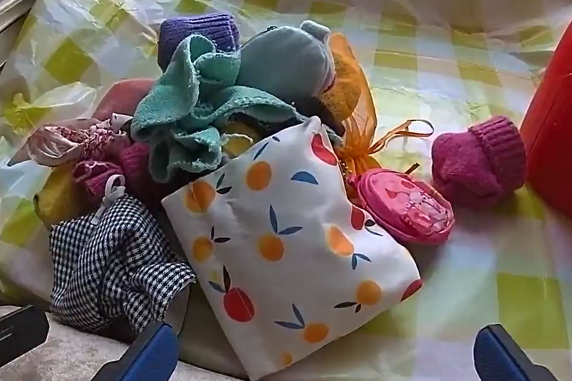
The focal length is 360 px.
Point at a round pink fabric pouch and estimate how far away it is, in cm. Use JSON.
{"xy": [409, 207], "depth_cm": 23.2}
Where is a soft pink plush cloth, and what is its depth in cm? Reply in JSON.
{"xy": [480, 166], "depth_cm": 23.9}
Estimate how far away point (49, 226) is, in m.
0.21
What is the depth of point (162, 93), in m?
0.20
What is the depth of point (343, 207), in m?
0.18
